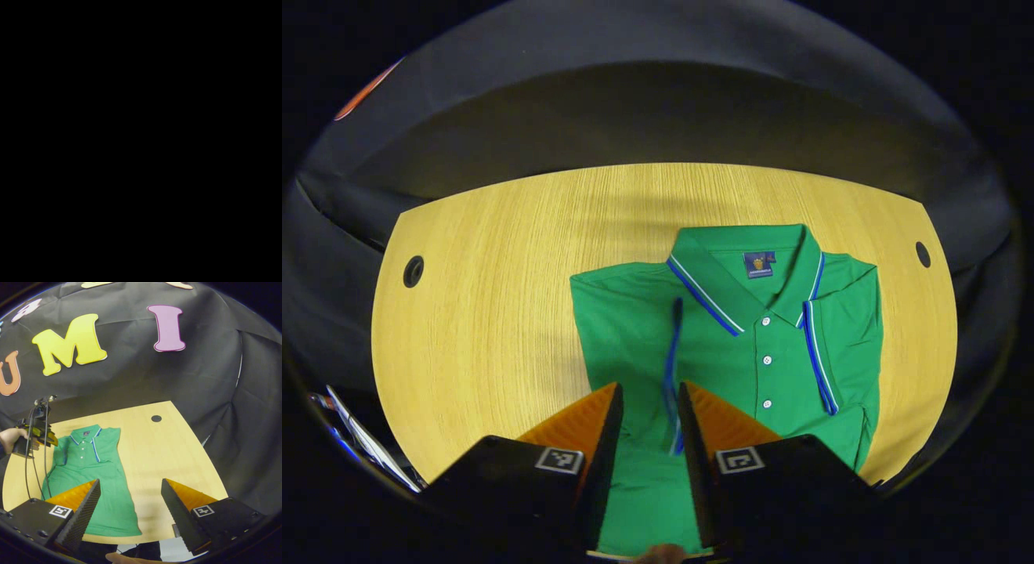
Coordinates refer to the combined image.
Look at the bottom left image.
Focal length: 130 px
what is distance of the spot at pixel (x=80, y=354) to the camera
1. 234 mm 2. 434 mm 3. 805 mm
2.
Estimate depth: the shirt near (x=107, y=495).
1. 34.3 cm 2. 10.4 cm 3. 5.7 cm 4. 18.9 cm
1.
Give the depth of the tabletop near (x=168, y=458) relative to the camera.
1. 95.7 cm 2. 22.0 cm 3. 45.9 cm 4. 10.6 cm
3.
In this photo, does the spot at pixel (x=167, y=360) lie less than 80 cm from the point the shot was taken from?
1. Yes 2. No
1.
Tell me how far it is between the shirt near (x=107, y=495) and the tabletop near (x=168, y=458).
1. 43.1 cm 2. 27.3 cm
2.
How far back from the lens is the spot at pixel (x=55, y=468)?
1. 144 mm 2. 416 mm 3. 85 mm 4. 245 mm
2.
